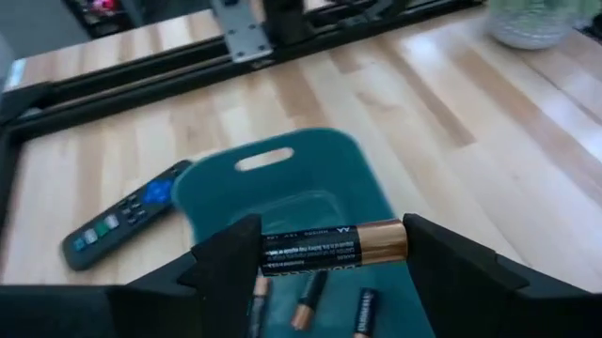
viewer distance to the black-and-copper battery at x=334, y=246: 96 mm.
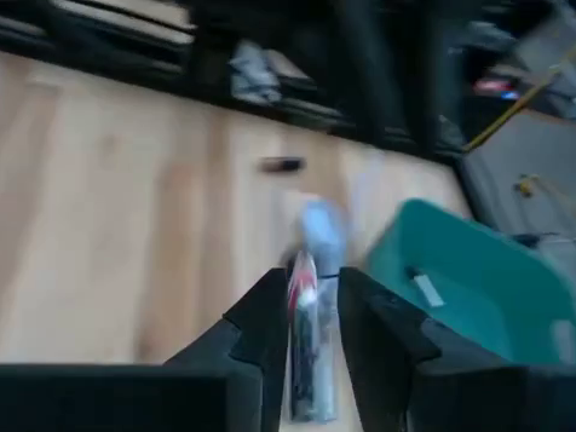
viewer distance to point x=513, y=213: 2238 mm.
